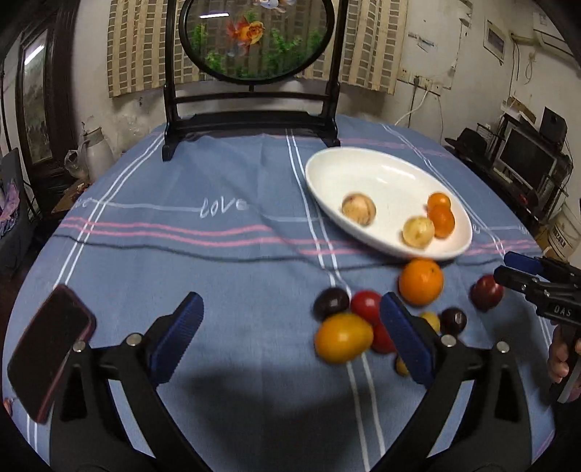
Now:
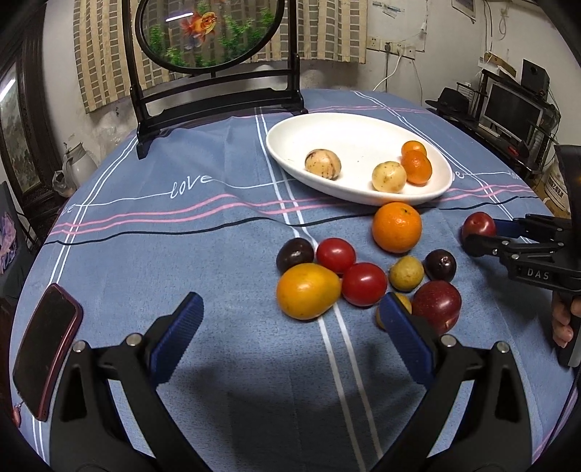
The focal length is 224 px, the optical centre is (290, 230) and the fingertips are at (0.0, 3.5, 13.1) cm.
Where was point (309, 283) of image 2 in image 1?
[349, 335]
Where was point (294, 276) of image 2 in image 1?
[334, 327]
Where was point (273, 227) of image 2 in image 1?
[310, 270]
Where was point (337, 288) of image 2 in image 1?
[370, 339]
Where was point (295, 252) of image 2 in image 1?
[334, 302]
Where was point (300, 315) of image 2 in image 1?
[336, 361]
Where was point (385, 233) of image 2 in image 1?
[412, 289]
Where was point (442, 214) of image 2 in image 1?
[459, 269]
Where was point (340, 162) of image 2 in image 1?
[375, 209]
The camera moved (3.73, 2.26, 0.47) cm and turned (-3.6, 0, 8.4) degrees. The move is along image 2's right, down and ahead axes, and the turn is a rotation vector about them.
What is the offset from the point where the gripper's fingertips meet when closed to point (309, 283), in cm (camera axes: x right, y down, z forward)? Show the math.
Same point in image 1: (349, 335)
Lens distortion: too large to triangulate
Depth by eye ~ 12.9 cm
Right of the camera = (x - centre x) * depth / focal length = (309 - 290) * 12.9 / 224 = 1.1 cm
Down from the camera = (y - centre y) * depth / focal length = (283 - 230) * 12.9 / 224 = 3.1 cm
From the fingertips = (right, down, depth) - fingertips = (1.1, 3.1, 12.9) - (0.0, 3.5, 13.1) = (1.1, -0.4, -0.2) cm
Between the fingers? yes
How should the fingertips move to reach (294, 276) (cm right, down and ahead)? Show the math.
Same point in image 1: (334, 327)
Lens distortion: too large to triangulate
Depth by eye ~ 13.3 cm
Right of the camera = (x - centre x) * depth / focal length = (294 - 290) * 13.3 / 224 = 0.2 cm
Down from the camera = (y - centre y) * depth / focal length = (276 - 230) * 13.3 / 224 = 2.7 cm
From the fingertips = (right, down, depth) - fingertips = (0.2, 2.7, 13.3) - (0.0, 3.5, 13.1) = (0.2, -0.8, 0.2) cm
Between the fingers? yes
